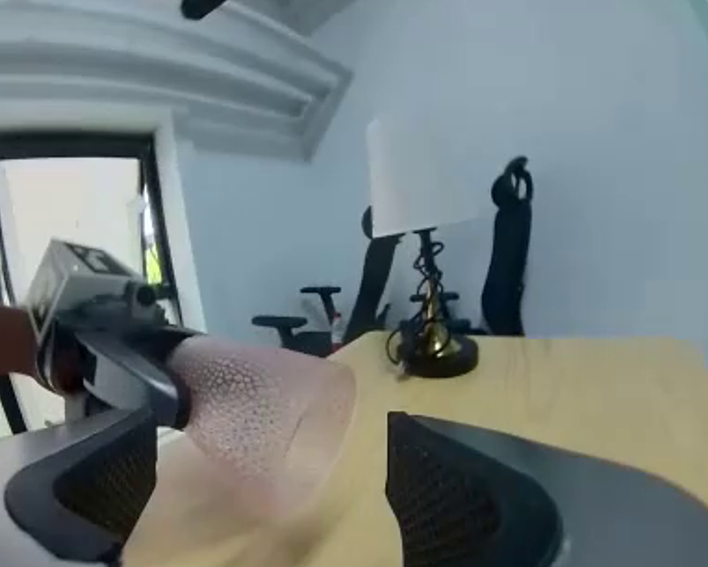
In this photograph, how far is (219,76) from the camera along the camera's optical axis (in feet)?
3.969

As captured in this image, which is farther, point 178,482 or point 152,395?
point 178,482

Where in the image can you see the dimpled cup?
[265, 404]

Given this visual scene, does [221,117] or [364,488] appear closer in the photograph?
[364,488]

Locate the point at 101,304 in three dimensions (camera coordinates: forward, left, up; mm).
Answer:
(146, 178, -17)

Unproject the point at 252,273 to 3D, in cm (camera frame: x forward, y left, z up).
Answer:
(144.1, 53.7, 5.5)

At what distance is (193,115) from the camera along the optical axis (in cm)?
116.9

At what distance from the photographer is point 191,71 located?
106.9 cm

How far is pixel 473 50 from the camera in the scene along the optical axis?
119.7cm

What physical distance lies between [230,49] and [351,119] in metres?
0.837

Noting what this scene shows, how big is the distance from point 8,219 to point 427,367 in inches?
68.75

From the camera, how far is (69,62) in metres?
0.593

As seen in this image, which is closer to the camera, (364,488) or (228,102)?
(364,488)

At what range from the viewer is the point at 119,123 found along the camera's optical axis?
3.045 ft

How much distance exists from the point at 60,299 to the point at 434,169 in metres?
0.423

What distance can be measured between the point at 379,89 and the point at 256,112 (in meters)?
0.765

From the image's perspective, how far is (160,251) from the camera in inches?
47.99

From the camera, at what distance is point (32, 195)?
739mm
